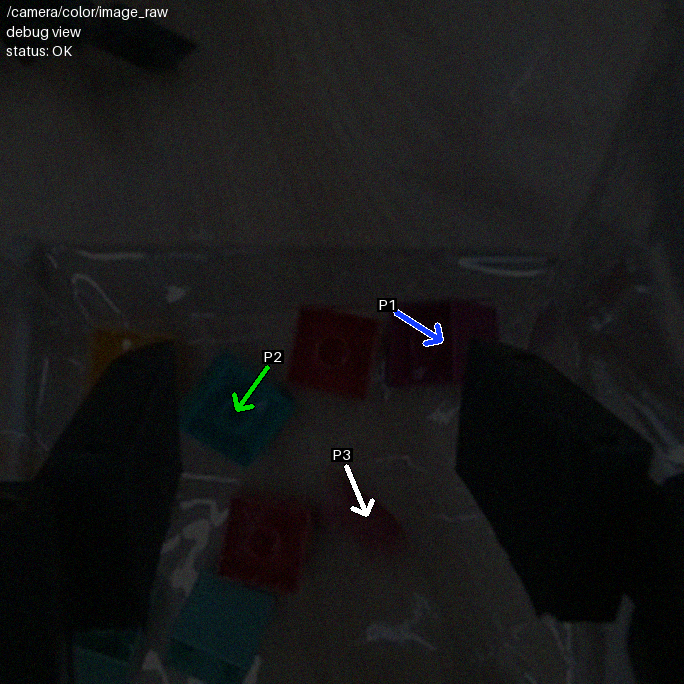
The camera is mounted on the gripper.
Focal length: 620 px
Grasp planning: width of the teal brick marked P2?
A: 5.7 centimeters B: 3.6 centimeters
B
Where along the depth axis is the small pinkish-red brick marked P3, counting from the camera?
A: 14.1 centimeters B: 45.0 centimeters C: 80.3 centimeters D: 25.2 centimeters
D
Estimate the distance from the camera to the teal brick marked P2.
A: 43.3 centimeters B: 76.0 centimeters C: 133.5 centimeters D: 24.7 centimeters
D
